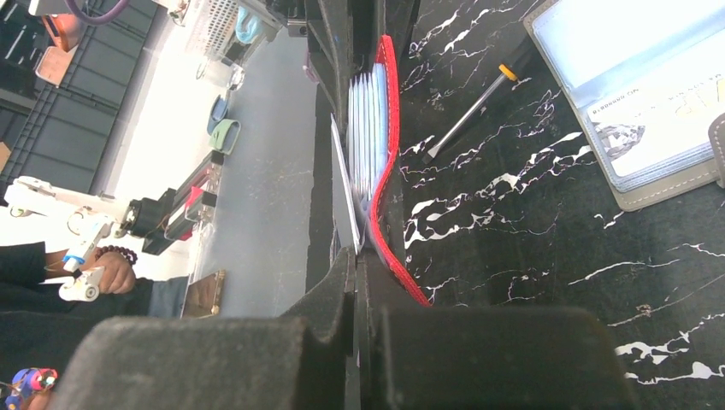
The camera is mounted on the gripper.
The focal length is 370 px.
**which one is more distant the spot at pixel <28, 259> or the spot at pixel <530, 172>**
The spot at pixel <28, 259>

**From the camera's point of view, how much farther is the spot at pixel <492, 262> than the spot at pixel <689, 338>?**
Around 8.9 cm

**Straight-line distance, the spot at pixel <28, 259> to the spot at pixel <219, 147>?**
Around 58.8 cm

